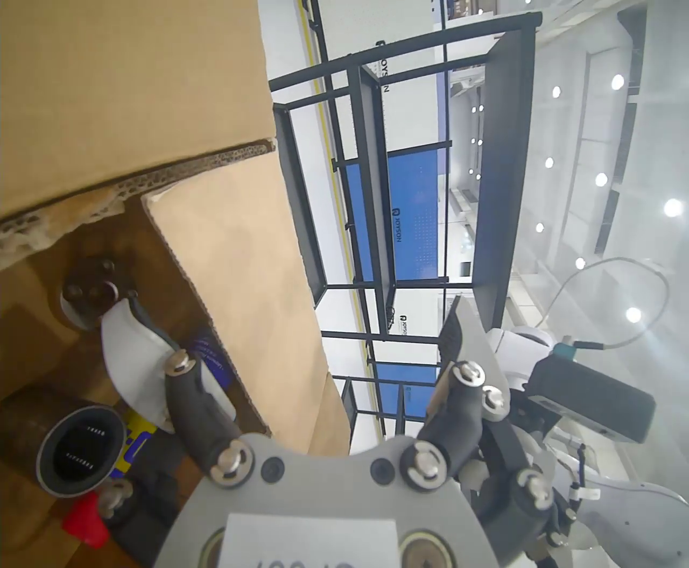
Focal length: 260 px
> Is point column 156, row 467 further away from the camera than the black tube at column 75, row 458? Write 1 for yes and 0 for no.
0
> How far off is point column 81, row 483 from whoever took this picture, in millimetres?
In this image, the depth of point column 81, row 483 is roughly 127 millimetres.
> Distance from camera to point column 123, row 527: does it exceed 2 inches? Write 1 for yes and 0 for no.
1
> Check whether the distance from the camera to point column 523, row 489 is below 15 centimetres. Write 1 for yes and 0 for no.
1
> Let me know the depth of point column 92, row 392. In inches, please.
From where the picture was taken, point column 92, row 392 is about 7.5 inches away.
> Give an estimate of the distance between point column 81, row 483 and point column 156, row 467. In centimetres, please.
Straight-line distance, point column 81, row 483 to point column 156, row 467: 10.7 centimetres.
